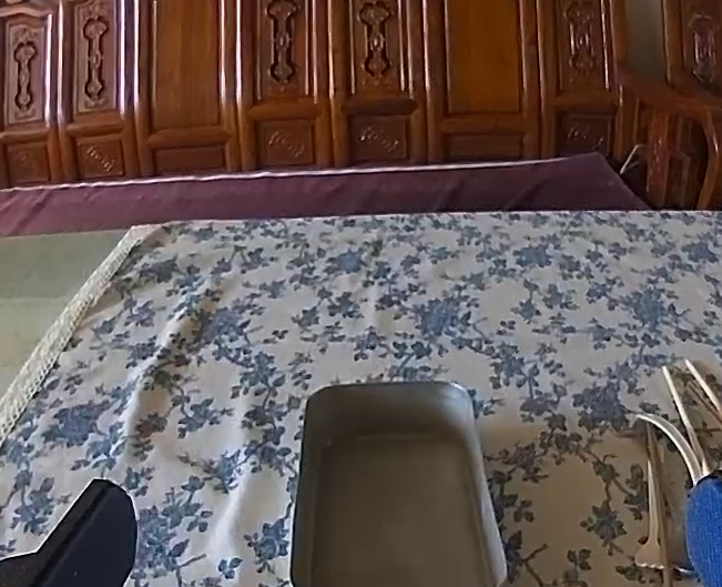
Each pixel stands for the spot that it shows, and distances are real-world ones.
distance from the point at 599,452 to the point at 189,91 is roughly 136 centimetres
Between the point at 599,452 and the point at 189,91, the one lying at greater depth is the point at 189,91.
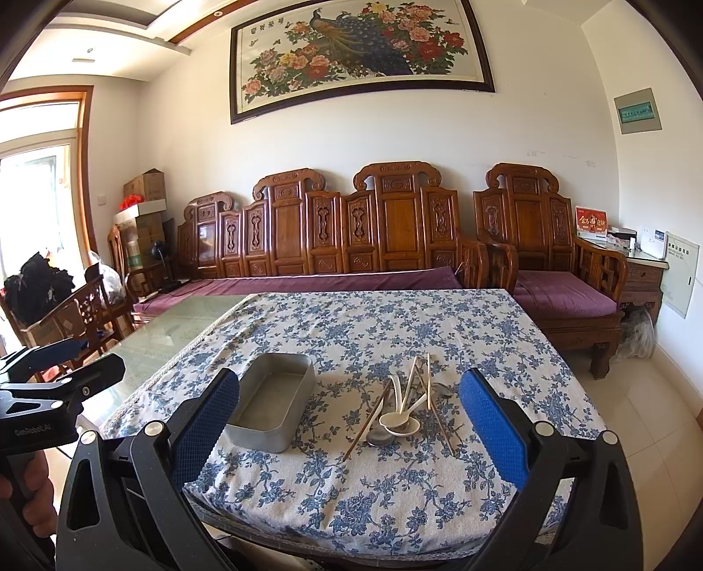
distance from the point at 284,82 to the point at 282,225 is roughly 103 centimetres
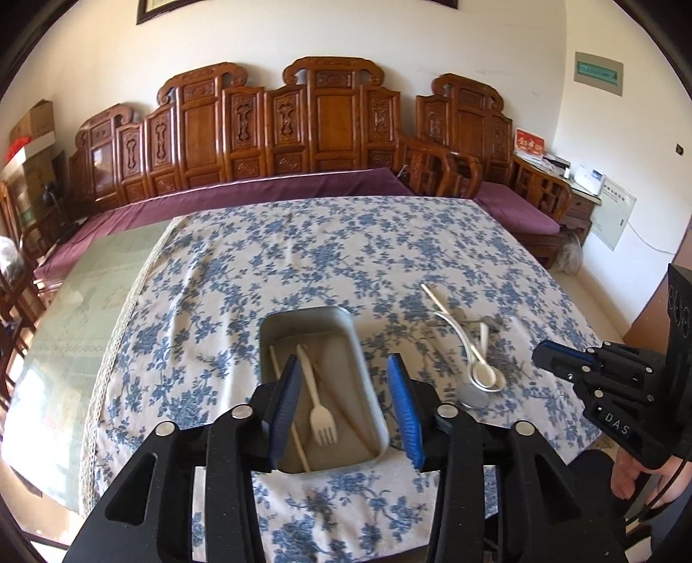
distance from the point at 219,198 to the point at 208,384 is roughly 97 centimetres
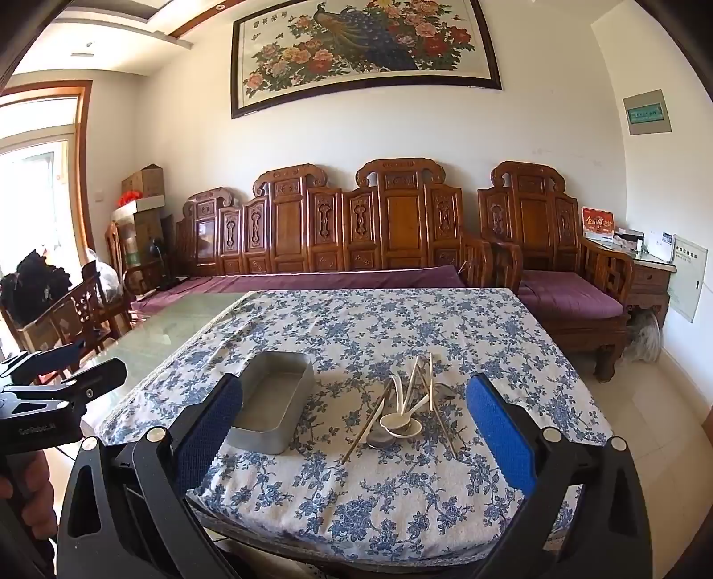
distance from the point at 455,159 to the point at 292,168 is roughly 100 centimetres
